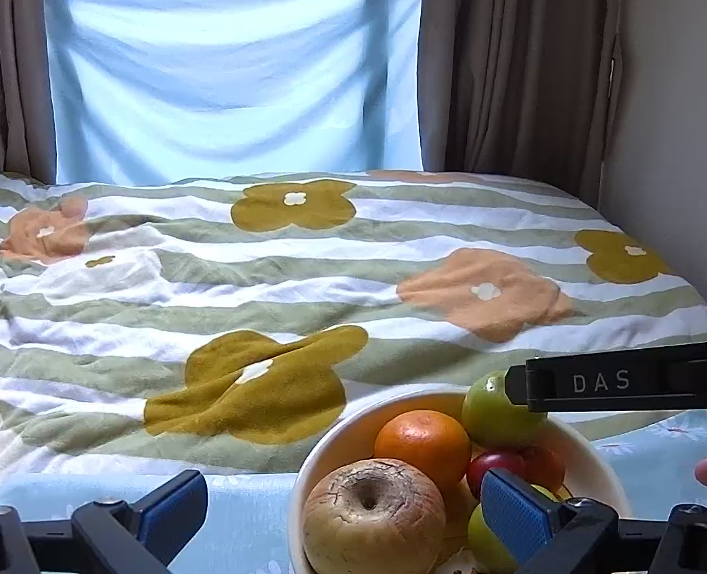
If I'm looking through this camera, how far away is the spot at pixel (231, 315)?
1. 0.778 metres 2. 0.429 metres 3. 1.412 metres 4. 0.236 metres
1
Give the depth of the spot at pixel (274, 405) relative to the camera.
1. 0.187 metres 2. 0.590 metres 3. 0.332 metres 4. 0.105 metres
2
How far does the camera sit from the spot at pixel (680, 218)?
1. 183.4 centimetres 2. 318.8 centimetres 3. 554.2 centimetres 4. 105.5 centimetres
4
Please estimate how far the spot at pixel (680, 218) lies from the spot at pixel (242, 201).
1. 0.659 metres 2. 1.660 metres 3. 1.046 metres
3
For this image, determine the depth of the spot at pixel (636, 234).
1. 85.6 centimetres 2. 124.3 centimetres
2
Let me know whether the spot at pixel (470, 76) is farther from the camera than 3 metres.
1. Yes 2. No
2
